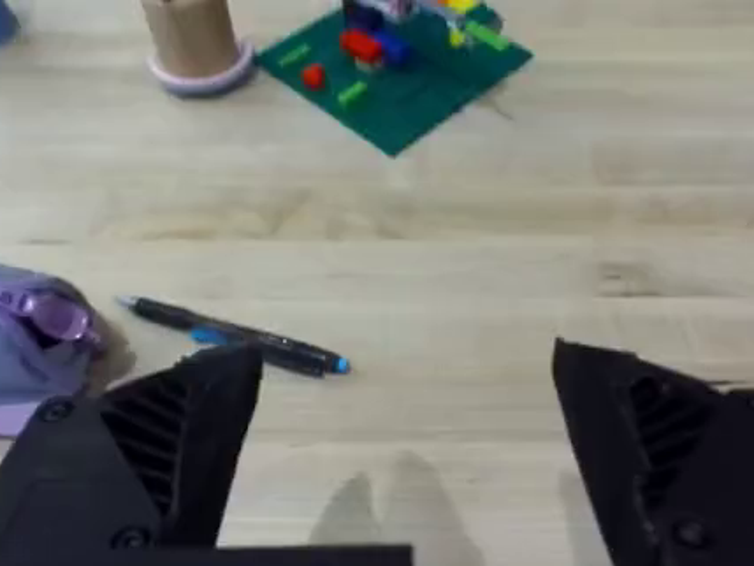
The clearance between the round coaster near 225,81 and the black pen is 7.3 inches.
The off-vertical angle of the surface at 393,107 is 87°.
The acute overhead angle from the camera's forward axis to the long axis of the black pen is 66°.
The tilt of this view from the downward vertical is 35°.
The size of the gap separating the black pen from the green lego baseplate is 6.6 inches.
